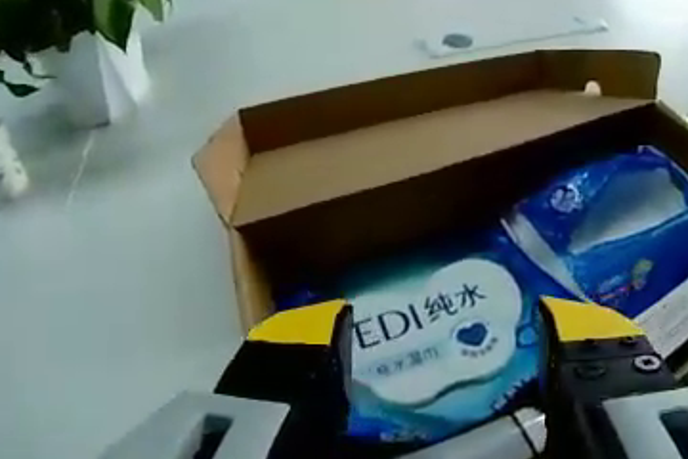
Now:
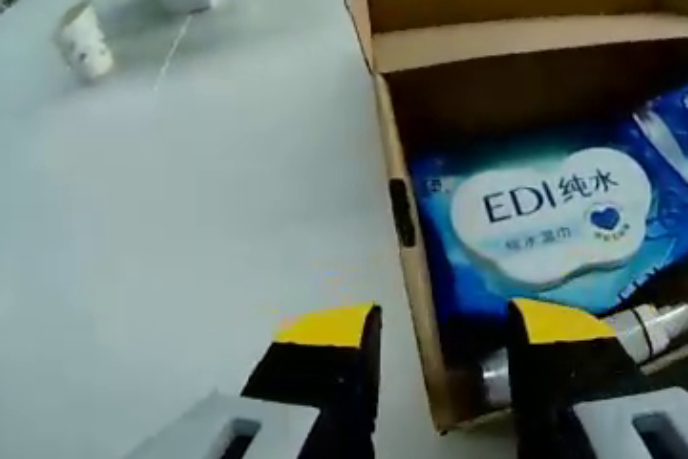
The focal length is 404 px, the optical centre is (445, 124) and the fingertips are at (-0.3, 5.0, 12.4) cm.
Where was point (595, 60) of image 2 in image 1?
[457, 174]
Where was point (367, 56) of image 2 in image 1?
[222, 209]
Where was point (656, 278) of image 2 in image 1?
[524, 389]
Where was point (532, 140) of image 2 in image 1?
[399, 259]
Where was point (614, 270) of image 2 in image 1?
[488, 382]
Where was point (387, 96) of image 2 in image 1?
[241, 249]
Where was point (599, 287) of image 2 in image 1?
[472, 401]
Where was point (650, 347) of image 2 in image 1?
[531, 446]
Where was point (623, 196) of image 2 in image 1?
[491, 309]
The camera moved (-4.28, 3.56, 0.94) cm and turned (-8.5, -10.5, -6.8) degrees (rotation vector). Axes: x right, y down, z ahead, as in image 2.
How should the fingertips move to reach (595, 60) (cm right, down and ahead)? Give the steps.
Same point in image 1: (457, 174)
Lens distortion: too large to triangulate
Estimated depth: about 21.1 cm
Right of the camera: about 8.3 cm
Down from the camera: about -3.6 cm
Offset = (right, down, depth) - fingertips = (8.3, -3.6, 21.1) - (-0.3, 5.0, 12.4) = (8.6, -8.6, 8.7) cm
Would closing now pinch that exact spot? no
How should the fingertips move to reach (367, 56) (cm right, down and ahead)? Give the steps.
Same point in image 1: (222, 209)
Lens distortion: too large to triangulate
Estimated depth: about 18.8 cm
Right of the camera = (x - centre x) * depth / focal length = (367 - 445) * 18.8 / 404 = -3.6 cm
Down from the camera = (y - centre y) * depth / focal length = (56 - 124) * 18.8 / 404 = -3.2 cm
Offset = (right, down, depth) - fingertips = (-3.6, -3.2, 18.8) - (-0.3, 5.0, 12.4) = (-3.3, -8.2, 6.4) cm
Would closing now pinch that exact spot? no
